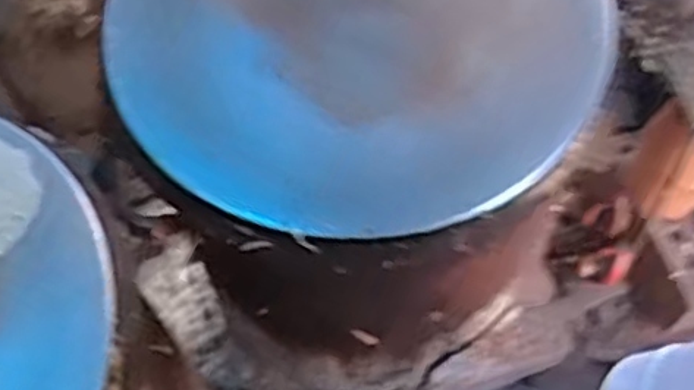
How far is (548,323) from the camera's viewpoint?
108.9cm

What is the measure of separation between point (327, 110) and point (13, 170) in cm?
21.4

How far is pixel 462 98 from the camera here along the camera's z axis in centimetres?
65.7

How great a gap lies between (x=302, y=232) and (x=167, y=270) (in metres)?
0.723

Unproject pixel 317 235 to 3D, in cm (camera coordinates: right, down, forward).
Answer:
(-1.9, 2.6, 59.9)

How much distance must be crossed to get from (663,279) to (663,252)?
0.177 ft

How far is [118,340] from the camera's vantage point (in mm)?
540

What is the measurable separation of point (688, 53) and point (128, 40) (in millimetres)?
478

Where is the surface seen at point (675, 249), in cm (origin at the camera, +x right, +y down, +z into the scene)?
(39.5, 6.4, 109.1)

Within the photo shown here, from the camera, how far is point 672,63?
779mm

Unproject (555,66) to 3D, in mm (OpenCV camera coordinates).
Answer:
(157, -97, 673)

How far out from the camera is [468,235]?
607mm

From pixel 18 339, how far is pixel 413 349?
391mm

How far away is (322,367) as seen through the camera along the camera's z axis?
2.866 ft

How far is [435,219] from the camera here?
60.8 cm

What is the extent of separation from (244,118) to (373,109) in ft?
0.303

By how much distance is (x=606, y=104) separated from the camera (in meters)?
0.645

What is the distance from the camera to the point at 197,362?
1289mm
